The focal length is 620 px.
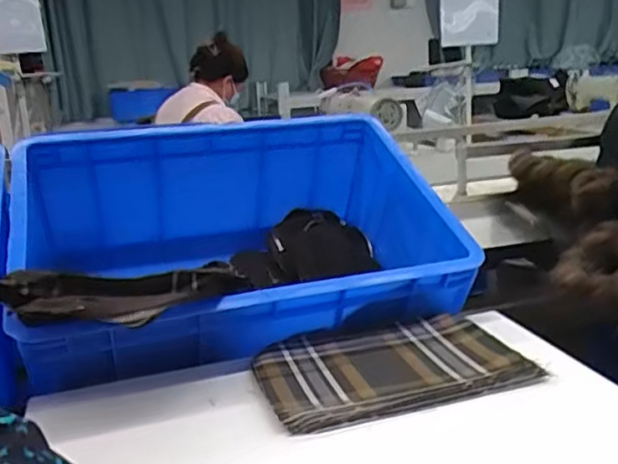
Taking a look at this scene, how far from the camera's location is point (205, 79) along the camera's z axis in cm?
230.4

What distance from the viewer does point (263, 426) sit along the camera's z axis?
0.546 metres

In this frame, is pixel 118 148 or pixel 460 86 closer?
pixel 118 148

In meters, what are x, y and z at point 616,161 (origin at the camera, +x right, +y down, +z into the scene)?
(0.532, -0.122, 1.074)

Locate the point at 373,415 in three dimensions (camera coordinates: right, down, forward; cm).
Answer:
(5.7, 16.4, 55.5)

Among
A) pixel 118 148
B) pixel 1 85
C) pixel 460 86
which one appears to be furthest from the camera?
pixel 460 86

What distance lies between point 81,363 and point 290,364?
20.4 centimetres

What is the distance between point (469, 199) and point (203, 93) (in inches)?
49.78

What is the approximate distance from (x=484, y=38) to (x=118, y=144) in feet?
4.965

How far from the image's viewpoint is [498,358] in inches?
24.00

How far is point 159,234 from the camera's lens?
38.29 inches

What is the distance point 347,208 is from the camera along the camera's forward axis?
1.016 metres

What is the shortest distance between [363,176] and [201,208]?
262mm

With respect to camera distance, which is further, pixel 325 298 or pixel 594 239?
pixel 594 239

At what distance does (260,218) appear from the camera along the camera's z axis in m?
0.994

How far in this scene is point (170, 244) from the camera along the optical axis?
99.0 cm

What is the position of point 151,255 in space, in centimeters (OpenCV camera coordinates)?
(-25.3, 3.7, 99.4)

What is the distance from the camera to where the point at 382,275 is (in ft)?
2.269

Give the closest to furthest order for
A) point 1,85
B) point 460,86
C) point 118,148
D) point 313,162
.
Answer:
1. point 118,148
2. point 313,162
3. point 1,85
4. point 460,86

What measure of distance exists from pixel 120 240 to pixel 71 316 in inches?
16.26

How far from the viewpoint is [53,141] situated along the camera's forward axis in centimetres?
81.3

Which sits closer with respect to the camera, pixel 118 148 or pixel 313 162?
pixel 118 148

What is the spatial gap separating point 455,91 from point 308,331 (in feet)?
5.745
